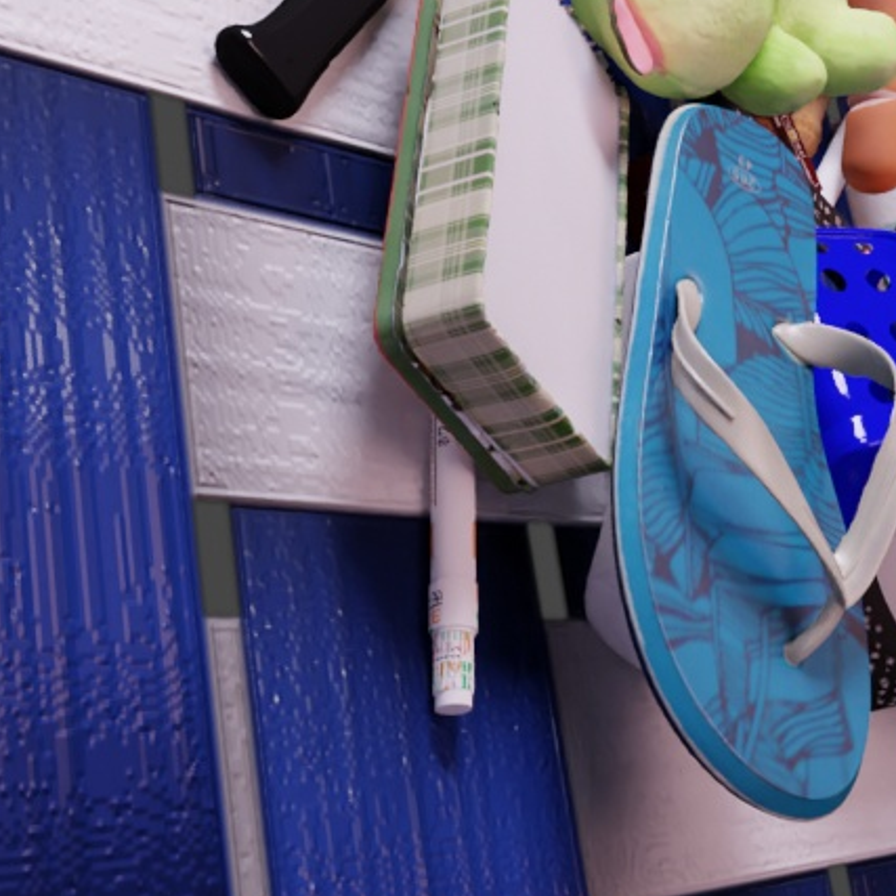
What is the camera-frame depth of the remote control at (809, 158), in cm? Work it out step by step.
Edge pixels: (790, 112), (861, 240)
Physical size parallel to the image plane ≈ 7.1 cm
Apparent size = √((861 − 790)² + (240 − 112)²) = 146 px
Focal length ≈ 1930 px
Depth = focal length × physical size ÷ apparent size = 1930 × 7.1 ÷ 146 = 93.9 cm
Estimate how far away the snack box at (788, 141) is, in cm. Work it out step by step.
Edge pixels: (625, 217), (838, 212)
Physical size parallel to the image plane ≈ 10.4 cm
Apparent size = √((838 − 625)² + (217 − 212)²) = 213 px
Depth = focal length × physical size ÷ apparent size = 1930 × 10.4 ÷ 213 = 94.2 cm
